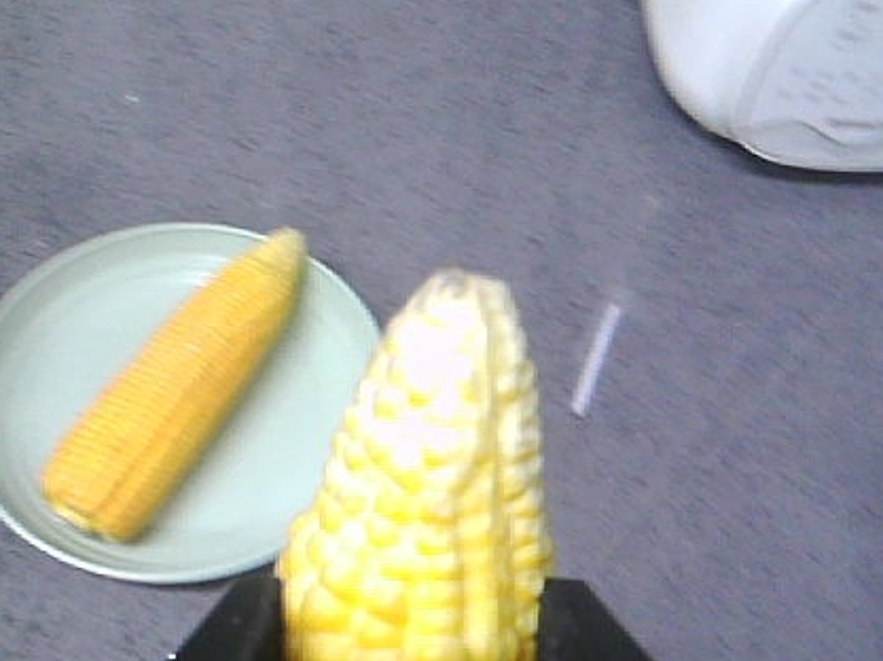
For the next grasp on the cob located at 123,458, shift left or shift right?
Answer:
left
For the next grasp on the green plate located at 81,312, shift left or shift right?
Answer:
left
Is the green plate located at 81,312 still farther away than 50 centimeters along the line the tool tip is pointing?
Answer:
No.
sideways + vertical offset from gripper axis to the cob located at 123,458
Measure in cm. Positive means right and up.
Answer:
(-11.4, -10.7)
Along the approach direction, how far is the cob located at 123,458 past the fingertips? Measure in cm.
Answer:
29.0
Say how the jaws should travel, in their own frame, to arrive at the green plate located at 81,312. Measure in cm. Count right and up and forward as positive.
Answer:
(-15.3, -7.3, 38.5)
